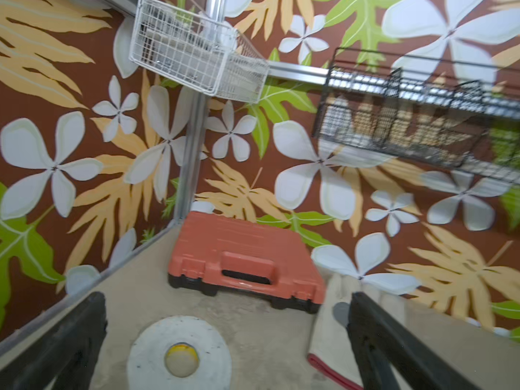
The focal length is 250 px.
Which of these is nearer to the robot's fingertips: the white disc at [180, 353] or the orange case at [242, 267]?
The white disc.

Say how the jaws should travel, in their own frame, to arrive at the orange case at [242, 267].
2.6 cm to the right, 24.6 cm down, 24.3 cm forward.

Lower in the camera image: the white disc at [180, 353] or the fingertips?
The white disc at [180, 353].

